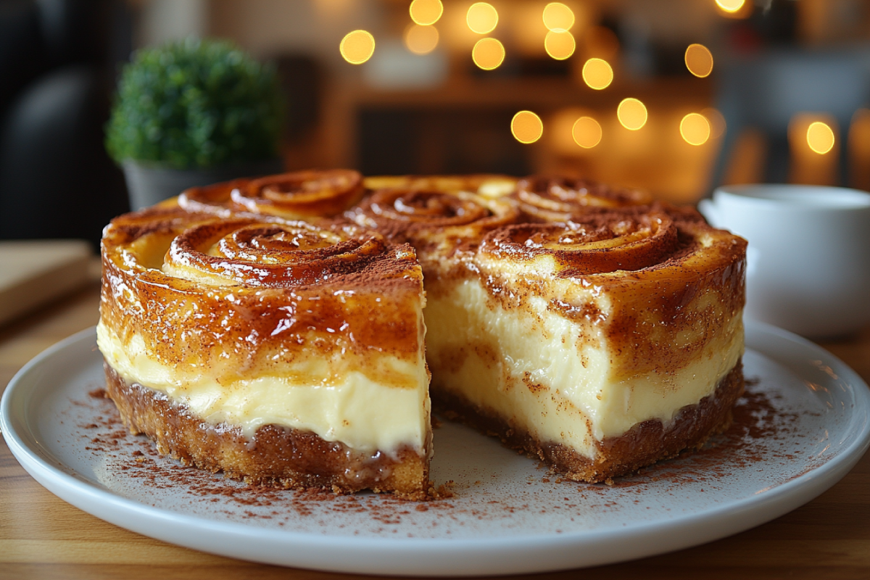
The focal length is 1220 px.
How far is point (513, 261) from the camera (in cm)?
39.0
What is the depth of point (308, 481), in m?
0.36
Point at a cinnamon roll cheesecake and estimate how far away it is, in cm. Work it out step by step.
Pixel: (351, 349)
Edge pixels: (98, 327), (738, 322)
Size in pixels = sqrt((738 - 98)^2 + (327 - 322)^2) = 640 px
Actual size: about 19.5 cm
Depth = focal length * actual size / size in pixels = 1220 * 19.5 / 640 = 37.2 cm
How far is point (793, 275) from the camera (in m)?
0.47
